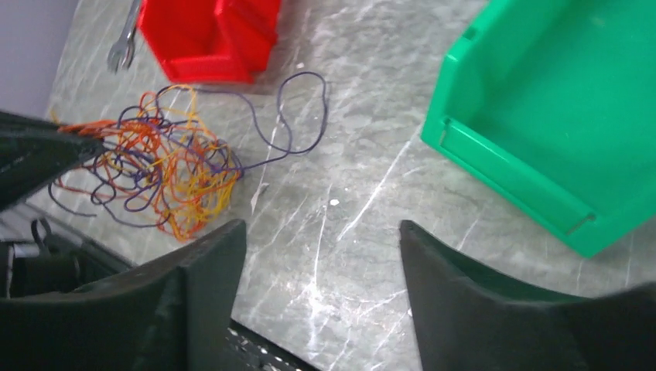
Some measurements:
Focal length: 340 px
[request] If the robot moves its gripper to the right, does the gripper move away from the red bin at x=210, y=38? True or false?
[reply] True
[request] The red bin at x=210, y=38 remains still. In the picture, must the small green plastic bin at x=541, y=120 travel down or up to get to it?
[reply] Up
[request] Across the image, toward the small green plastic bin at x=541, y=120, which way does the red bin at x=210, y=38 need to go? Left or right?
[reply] Right
